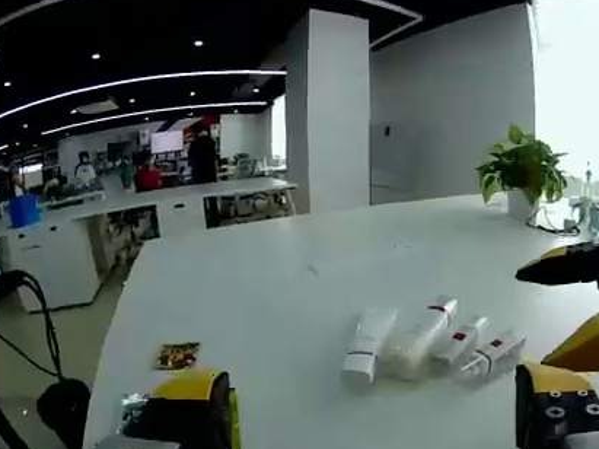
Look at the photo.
Now determine: the potted plant at pixel [522, 169] or the white tabletop at pixel [325, 284], which is farther from the camera? Format: JSON
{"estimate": "potted plant"}
Can you measure the white tabletop at pixel [325, 284] to the spot at [277, 337] in mm? Format: JSON
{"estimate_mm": 192}
What distance separates the spot at [302, 174] from the potted plant at pixel [522, 169] in mm? Format: JSON
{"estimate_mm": 2269}
Which is the more distant of the spot at [118, 331] and the spot at [280, 120]? Format: JSON
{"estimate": "spot at [280, 120]"}
Please tell me the depth of the spot at [302, 174] as seen from the camera. Use mm. Format: JSON
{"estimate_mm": 3021}
Estimate how far from the lens the spot at [179, 142] is. Use mm. Format: JSON
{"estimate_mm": 4806}
I need to know if the spot at [477, 180] is closer than 1000 millimetres to the camera. Format: JSON
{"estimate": false}
